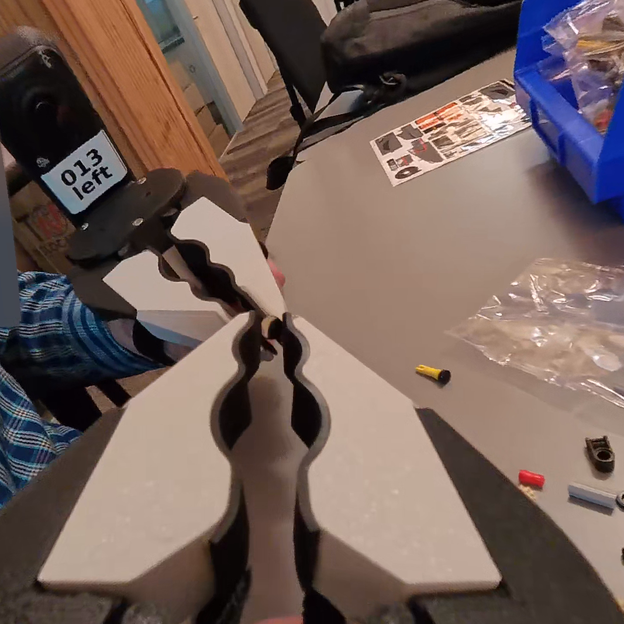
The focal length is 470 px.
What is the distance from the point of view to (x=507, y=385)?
0.26m

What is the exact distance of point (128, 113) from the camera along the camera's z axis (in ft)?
1.87

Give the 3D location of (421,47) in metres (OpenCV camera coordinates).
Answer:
(0.140, -0.344, 0.684)

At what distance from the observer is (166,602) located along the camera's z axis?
2.38 inches

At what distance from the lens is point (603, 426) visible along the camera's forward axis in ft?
0.74

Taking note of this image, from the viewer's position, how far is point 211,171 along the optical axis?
0.72 meters

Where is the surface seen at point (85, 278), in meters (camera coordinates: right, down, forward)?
(-0.110, -0.015, 0.221)

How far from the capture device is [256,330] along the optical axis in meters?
0.12

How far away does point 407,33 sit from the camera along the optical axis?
0.69 meters

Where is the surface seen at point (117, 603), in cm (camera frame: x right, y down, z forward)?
(-2.5, 3.8, 5.5)

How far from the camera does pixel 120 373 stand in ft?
1.17

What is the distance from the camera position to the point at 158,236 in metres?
0.24
